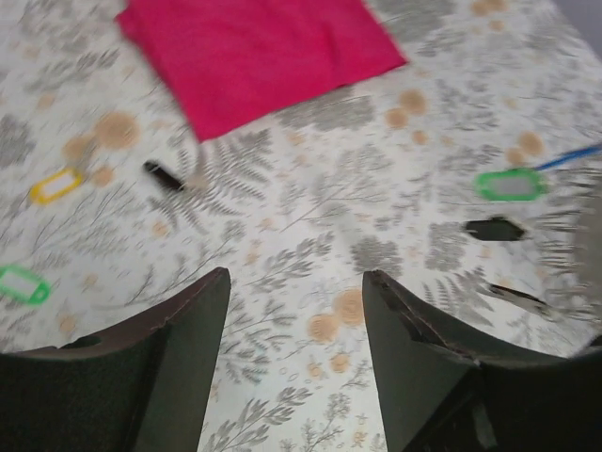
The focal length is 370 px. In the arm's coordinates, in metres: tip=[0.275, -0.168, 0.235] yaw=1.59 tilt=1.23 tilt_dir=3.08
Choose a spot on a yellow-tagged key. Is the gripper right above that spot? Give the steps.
Yellow-tagged key: at (61, 183)
Spot straight below the gripper: (243, 326)
Offset right in the image ≈ -0.187 m
Offset up in the image ≈ 0.131 m
Image right, in the arm's axes = (cos(yaw), sin(yaw)) = (cos(1.59), sin(1.59)) = (-0.019, 1.000)
Image up, in the arm's axes = (-sin(yaw), cos(yaw)) = (-1.000, -0.019)
Move = offset right · image right + offset up · image up = -0.187 · (-0.019, 1.000) + 0.131 · (-1.000, -0.019) = (-0.127, -0.189) m
Goal = tip + move = (0.275, -0.168) + (-0.127, -0.189) = (0.148, -0.357) m
Length of the move = √((-0.127)² + (-0.189)²) = 0.228 m
Lined up (within 0.02 m)? 0.228 ≥ 0.02, so no
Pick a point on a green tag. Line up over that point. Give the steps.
Green tag: at (20, 282)
Spot straight below the gripper: (243, 326)
Offset right in the image ≈ -0.201 m
Offset up in the image ≈ 0.032 m
Image right, in the arm's axes = (cos(yaw), sin(yaw)) = (cos(1.59), sin(1.59)) = (-0.019, 1.000)
Image up, in the arm's axes = (-sin(yaw), cos(yaw)) = (-1.000, -0.019)
Move = offset right · image right + offset up · image up = -0.201 · (-0.019, 1.000) + 0.032 · (-1.000, -0.019) = (-0.028, -0.202) m
Goal = tip + move = (0.275, -0.168) + (-0.028, -0.202) = (0.247, -0.370) m
Length of the move = √((-0.028)² + (-0.202)²) = 0.204 m
Already lined up (within 0.02 m)? 0.204 ≥ 0.02, so no
